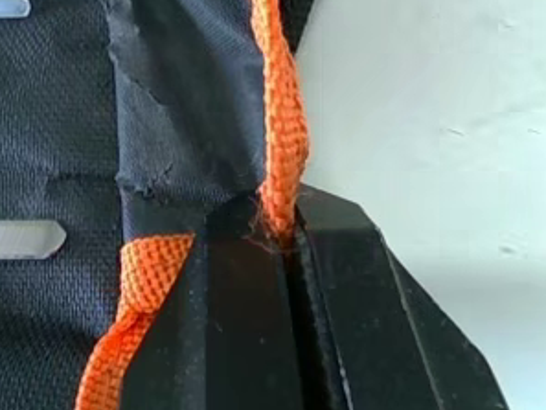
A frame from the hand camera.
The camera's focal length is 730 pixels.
Along the viewing direction, how far away is the surface at [306, 37], in metres? Return JSON. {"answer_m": 0.120}
How far does the surface at [252, 212] lie from the point of view of this shot, in metres? Return JSON. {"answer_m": 0.090}
What depth would a depth sensor at the camera report for the surface at [401, 208], in metres? Return JSON. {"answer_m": 0.112}
Camera-to-surface at [113, 65] range, in metres? Return JSON. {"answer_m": 0.114}
depth from camera for the surface at [107, 315]
In metres, please. Return JSON. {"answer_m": 0.098}
Estimate the camera's range to the surface at [401, 10]. In metres, please. Return JSON. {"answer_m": 0.121}
